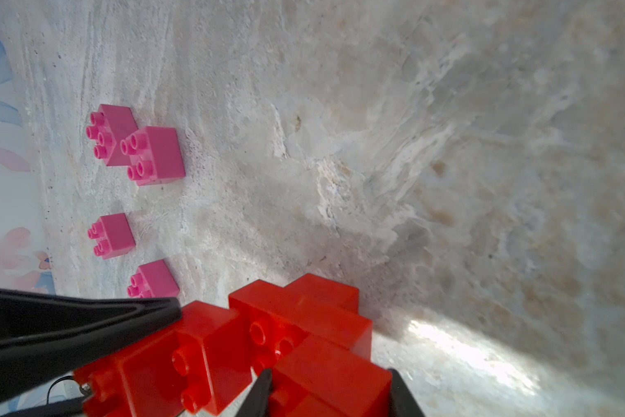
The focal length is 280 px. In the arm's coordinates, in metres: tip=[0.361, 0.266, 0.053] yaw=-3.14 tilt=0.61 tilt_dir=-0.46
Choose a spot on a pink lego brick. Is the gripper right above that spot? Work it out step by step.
Pink lego brick: at (111, 231)
Where the gripper would land: (384, 328)
Error right in the image ≈ -0.258 m
Error up in the image ≈ 0.012 m
Image right, in the arm's axes = (cos(yaw), sin(yaw)) = (cos(-3.14), sin(-3.14)) = (-1.000, -0.002)
Image up, in the arm's axes = (-sin(yaw), cos(yaw)) = (0.002, -1.000)
Move = error right * image right + error up * image up = -0.258 * (-1.000, -0.002) + 0.012 * (0.002, -1.000) = (0.258, -0.011) m
Goal = tip + move = (0.361, 0.266) + (0.258, -0.011) = (0.619, 0.255) m
Length of the move = sqrt(0.258^2 + (-0.011)^2) = 0.258 m
Lined up (within 0.02 m)? 0.258 >= 0.02, so no
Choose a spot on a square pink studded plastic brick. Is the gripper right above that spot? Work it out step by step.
Square pink studded plastic brick: at (152, 281)
Where the gripper would land: (384, 328)
Error right in the image ≈ -0.191 m
Error up in the image ≈ -0.017 m (as if seen from straight overhead; perspective puts the point's pixel above the landing spot)
Image right, in the arm's axes = (cos(yaw), sin(yaw)) = (cos(-3.14), sin(-3.14)) = (-1.000, -0.002)
Image up, in the arm's axes = (-sin(yaw), cos(yaw)) = (0.002, -1.000)
Move = error right * image right + error up * image up = -0.191 * (-1.000, -0.002) + (-0.017) * (0.002, -1.000) = (0.191, 0.017) m
Goal = tip + move = (0.361, 0.266) + (0.191, 0.017) = (0.552, 0.283) m
Length of the move = sqrt(0.191^2 + 0.017^2) = 0.192 m
Lined up (within 0.02 m)? 0.192 >= 0.02, so no
